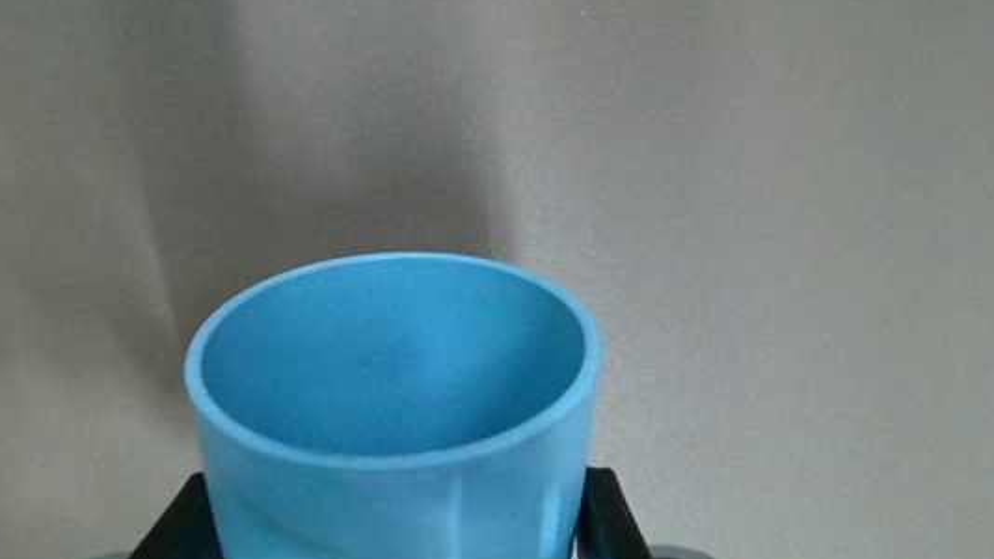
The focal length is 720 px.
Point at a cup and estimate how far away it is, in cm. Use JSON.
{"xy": [391, 405], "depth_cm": 18.2}
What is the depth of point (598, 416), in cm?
20.1
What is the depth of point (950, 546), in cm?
23.0
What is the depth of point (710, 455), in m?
0.209
